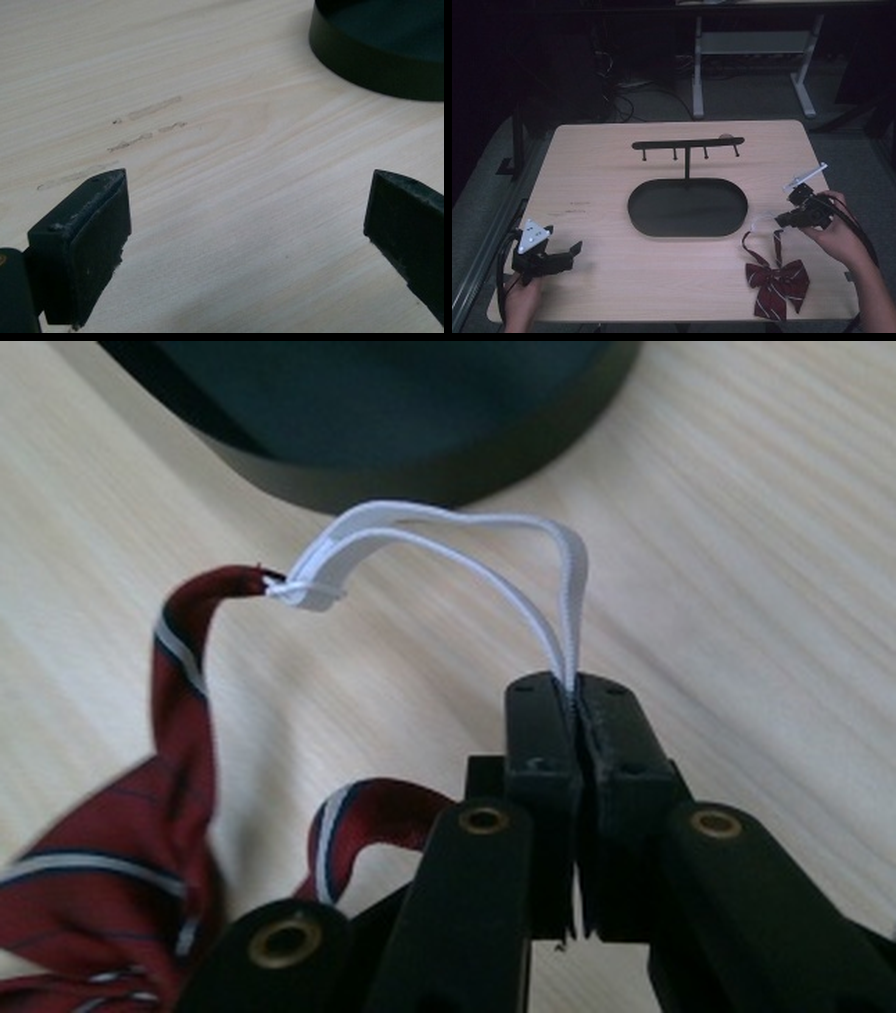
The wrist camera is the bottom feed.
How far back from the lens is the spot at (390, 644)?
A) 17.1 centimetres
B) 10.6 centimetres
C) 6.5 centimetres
A)
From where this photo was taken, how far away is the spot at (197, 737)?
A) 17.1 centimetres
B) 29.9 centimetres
A)
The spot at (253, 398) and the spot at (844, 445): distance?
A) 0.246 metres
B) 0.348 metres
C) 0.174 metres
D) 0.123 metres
C)
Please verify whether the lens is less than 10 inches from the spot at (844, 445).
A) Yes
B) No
A)
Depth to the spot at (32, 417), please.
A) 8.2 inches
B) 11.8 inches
A)
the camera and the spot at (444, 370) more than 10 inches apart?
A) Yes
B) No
B)
